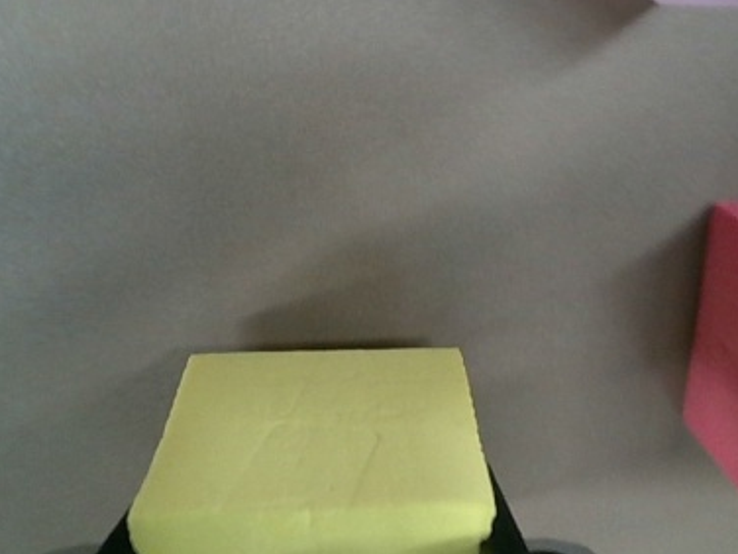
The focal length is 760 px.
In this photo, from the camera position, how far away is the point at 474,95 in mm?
174

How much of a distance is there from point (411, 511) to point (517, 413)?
87 millimetres

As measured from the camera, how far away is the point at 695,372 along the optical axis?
0.20 metres

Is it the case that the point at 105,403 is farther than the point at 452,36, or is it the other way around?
the point at 105,403

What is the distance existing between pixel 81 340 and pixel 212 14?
3.42 inches

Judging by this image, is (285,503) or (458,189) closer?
(285,503)

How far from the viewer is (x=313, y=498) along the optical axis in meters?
0.13

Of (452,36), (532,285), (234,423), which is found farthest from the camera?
(532,285)

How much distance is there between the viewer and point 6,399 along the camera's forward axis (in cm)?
19.6

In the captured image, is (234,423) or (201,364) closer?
(234,423)

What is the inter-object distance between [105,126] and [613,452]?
0.513ft

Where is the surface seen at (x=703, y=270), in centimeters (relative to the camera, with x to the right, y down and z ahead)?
(8.5, -0.2, 19.2)

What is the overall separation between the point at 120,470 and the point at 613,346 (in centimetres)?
13.3

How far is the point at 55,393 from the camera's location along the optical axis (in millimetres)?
196

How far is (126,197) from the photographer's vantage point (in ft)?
0.59

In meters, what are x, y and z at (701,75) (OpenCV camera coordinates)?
(0.079, -0.048, 0.175)

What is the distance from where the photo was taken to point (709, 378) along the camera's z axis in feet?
0.63

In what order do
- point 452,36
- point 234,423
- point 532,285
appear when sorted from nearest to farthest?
1. point 234,423
2. point 452,36
3. point 532,285

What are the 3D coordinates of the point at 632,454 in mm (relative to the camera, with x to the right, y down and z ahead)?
(72, 48, 211)

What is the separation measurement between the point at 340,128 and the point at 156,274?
0.06 meters

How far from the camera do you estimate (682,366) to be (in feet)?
0.66

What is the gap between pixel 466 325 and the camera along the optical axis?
0.20m
